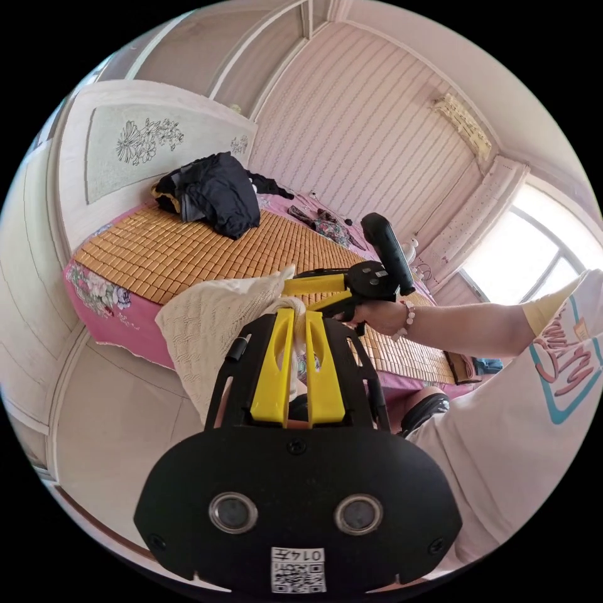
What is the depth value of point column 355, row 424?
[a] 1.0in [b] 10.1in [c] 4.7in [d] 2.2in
d
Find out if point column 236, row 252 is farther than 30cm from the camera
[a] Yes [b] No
a
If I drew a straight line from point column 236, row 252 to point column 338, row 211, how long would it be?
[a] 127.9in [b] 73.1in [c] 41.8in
b
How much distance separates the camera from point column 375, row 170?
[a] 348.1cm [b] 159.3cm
b
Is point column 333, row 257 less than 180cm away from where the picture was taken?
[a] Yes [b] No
a
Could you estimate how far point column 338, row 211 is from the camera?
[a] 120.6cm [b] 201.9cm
b
